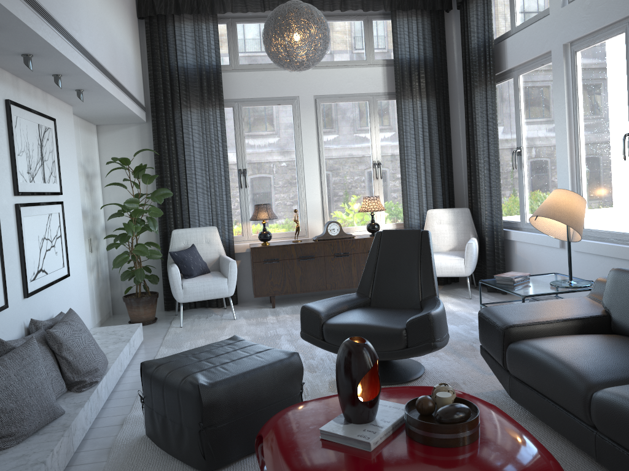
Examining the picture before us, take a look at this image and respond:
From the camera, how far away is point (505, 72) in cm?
506

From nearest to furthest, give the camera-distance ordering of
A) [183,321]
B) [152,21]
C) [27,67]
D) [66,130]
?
[27,67], [66,130], [183,321], [152,21]

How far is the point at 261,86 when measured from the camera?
5573mm

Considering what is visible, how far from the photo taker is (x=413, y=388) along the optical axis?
86.9 inches

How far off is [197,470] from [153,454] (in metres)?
0.28

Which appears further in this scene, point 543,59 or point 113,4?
point 543,59

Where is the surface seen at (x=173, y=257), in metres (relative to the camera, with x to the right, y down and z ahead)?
(-1.27, 0.40, 4.90)

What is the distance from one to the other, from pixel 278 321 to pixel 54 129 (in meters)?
2.32

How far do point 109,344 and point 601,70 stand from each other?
3.92 m

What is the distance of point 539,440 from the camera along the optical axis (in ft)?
7.53

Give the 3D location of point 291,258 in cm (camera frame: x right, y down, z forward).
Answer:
(-22, 43, 519)

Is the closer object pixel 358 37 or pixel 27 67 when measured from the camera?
pixel 27 67

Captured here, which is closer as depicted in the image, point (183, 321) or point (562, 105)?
point (562, 105)

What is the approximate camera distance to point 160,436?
2.43 m

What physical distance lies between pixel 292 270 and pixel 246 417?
289cm

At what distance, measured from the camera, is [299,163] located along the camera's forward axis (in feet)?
18.5

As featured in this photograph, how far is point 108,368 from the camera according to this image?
3203 millimetres

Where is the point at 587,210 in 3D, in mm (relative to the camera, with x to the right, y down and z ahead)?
(2042, -27, 4071)

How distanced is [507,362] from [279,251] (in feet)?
9.46

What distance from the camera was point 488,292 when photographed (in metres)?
5.27

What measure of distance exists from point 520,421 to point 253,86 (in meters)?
4.12

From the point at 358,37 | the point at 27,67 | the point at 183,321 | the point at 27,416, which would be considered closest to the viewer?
the point at 27,416

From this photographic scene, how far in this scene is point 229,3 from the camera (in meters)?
5.29
